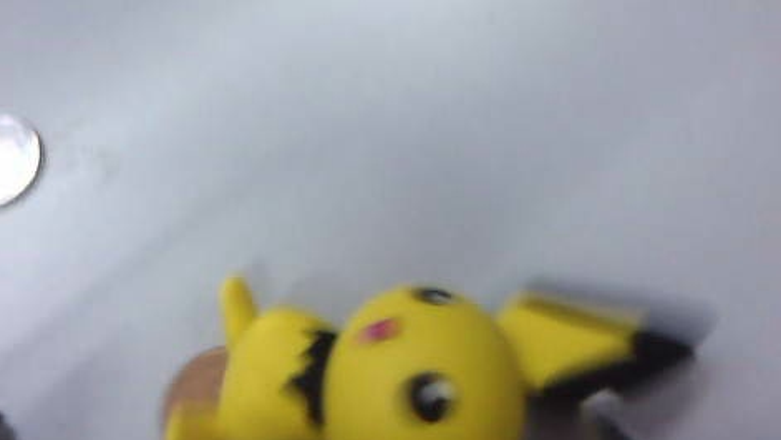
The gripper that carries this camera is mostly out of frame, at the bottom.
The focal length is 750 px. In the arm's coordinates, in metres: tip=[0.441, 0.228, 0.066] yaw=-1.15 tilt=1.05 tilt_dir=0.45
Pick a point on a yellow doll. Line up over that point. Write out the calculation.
Yellow doll: at (400, 399)
Spot straight below the gripper: (307, 433)
Offset right in the picture ≈ 0.014 m
Offset up in the picture ≈ 0.004 m
Picture right, in the arm's axes = (cos(yaw), sin(yaw)) = (cos(-1.15), sin(-1.15)) = (0.408, -0.913)
Picture up, in the arm's axes = (-sin(yaw), cos(yaw)) = (0.913, 0.408)
Move = offset right × picture right + offset up × picture up = 0.014 × (0.408, -0.913) + 0.004 × (0.913, 0.408) = (0.009, -0.011) m
Goal = tip + move = (0.441, 0.228) + (0.009, -0.011) = (0.450, 0.217) m
Length of the move = √(0.009² + (-0.011)²) = 0.014 m
Lined up already (within 0.02 m)? 0.014 < 0.02, so yes
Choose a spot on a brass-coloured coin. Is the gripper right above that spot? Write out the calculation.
Brass-coloured coin: at (198, 381)
Spot straight below the gripper: (307, 433)
Offset right in the picture ≈ -0.021 m
Offset up in the picture ≈ 0.011 m
Picture right, in the arm's axes = (cos(yaw), sin(yaw)) = (cos(-1.15), sin(-1.15)) = (0.408, -0.913)
Picture up, in the arm's axes = (-sin(yaw), cos(yaw)) = (0.913, 0.408)
Move = offset right × picture right + offset up × picture up = -0.021 × (0.408, -0.913) + 0.011 × (0.913, 0.408) = (0.001, 0.024) m
Goal = tip + move = (0.441, 0.228) + (0.001, 0.024) = (0.442, 0.252) m
Length of the move = √(0.001² + 0.024²) = 0.024 m
Lined up (within 0.02 m)? 0.024 ≥ 0.02, so no
